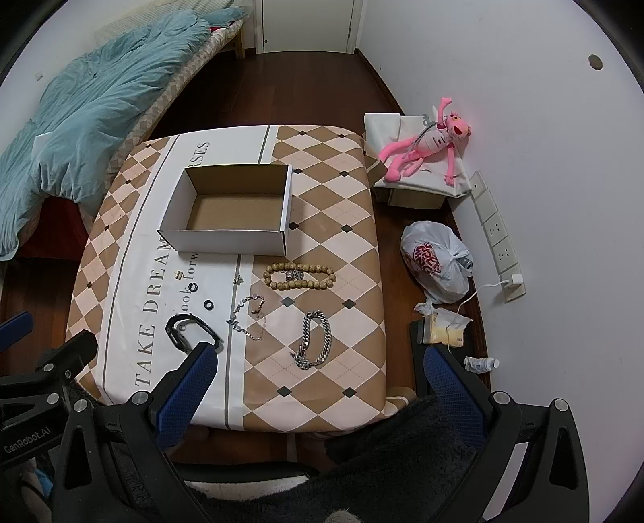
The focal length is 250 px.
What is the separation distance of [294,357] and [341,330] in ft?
0.233

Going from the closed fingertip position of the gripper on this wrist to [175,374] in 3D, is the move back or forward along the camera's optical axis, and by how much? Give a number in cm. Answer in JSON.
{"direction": "back", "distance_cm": 5.0}

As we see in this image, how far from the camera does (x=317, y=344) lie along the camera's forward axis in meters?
0.316

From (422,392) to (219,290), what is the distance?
68.4 centimetres

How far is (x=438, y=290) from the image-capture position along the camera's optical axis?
0.747 meters

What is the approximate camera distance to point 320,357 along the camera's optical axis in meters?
0.307

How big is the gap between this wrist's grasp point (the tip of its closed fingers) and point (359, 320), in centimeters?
21.0

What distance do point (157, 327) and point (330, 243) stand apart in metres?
0.290

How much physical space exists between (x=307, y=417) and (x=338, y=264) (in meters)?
0.216

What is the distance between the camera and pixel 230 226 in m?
0.370

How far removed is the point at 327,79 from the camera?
1.386 metres

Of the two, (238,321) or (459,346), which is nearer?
(238,321)

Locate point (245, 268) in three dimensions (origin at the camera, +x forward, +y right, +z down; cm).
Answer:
(34.8, -10.7, -0.8)

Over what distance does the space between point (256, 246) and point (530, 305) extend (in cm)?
69.7

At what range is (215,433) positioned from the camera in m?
0.611

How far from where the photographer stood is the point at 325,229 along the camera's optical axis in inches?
14.94

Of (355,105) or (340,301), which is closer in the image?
(340,301)

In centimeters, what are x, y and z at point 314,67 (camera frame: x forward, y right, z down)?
(148.0, -4.0, -165.1)

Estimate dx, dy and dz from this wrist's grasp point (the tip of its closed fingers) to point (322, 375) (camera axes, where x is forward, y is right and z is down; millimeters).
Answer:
(172, 2, 94)

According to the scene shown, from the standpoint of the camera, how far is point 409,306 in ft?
2.631

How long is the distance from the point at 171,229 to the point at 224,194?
11.7 cm

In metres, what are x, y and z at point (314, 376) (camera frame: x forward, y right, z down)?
(0.300, -0.006, 0.132)

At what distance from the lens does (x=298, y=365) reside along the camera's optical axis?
30.3 centimetres

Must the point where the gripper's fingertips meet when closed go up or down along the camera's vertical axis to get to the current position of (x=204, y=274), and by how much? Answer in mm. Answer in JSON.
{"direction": "up", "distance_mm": 36}

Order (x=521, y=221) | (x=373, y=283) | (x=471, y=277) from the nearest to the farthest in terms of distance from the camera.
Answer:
(x=373, y=283) → (x=521, y=221) → (x=471, y=277)

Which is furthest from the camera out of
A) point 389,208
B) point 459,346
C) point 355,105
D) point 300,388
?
point 355,105
